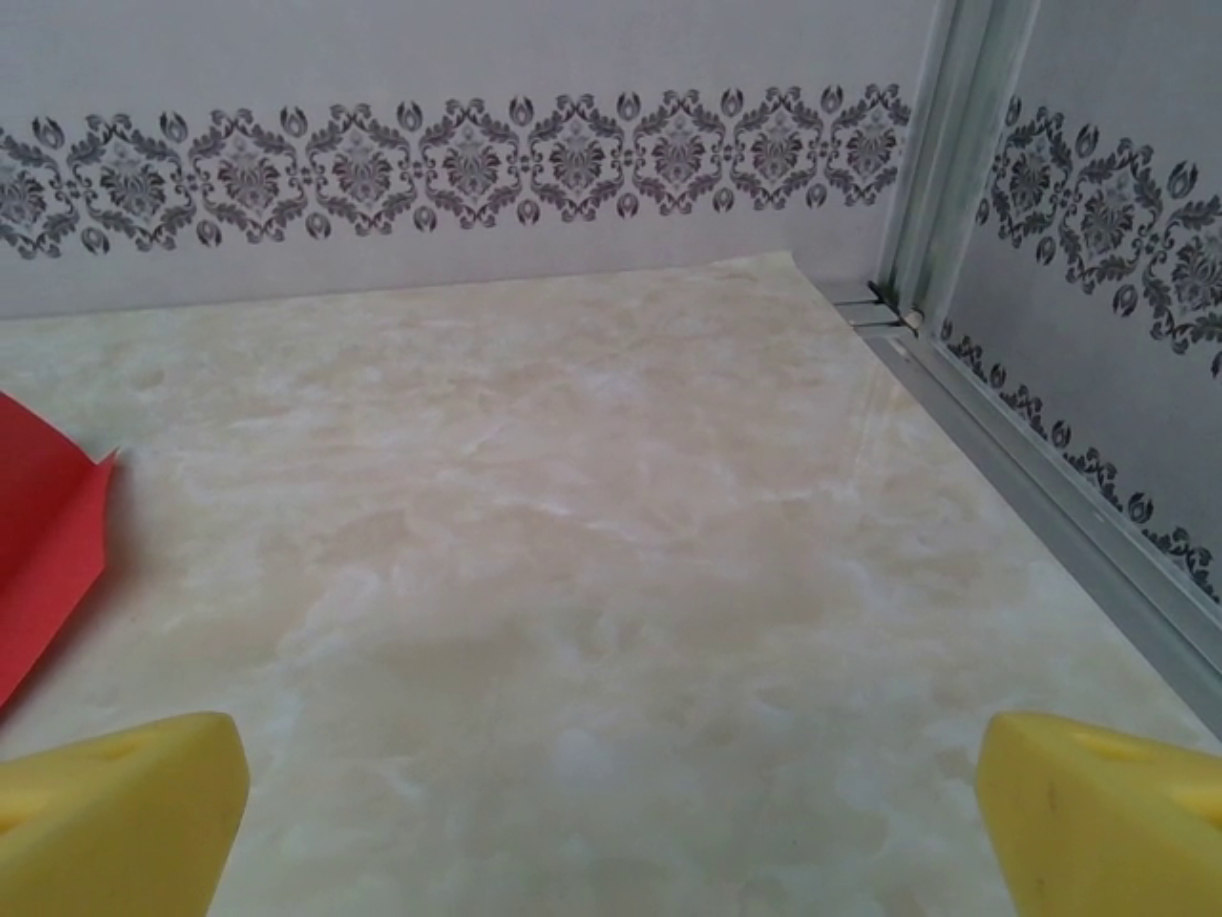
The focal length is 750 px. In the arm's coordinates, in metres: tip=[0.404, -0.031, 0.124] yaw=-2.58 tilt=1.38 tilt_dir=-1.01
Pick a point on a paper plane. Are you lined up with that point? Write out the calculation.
Paper plane: at (42, 554)
Going straight down, the gripper lands: below the picture
Offset right in the picture ~ -0.202 m
Offset up in the picture ~ 0.143 m
Picture right, in the arm's axes = (cos(yaw), sin(yaw)) = (cos(-2.58), sin(-2.58)) = (-0.846, -0.533)
Picture up, in the arm's axes = (-sin(yaw), cos(yaw)) = (0.533, -0.846)
Move = offset right * picture right + offset up * picture up = -0.202 * (-0.846, -0.533) + 0.143 * (0.533, -0.846) = (0.247, -0.013) m
New position = tip + move = (0.404, -0.031) + (0.247, -0.013) = (0.651, -0.044) m
Distance to move = sqrt(0.247**2 + (-0.013)**2) = 0.247 m
Lined up (within 0.02 m)? 0.247 >= 0.02, so no
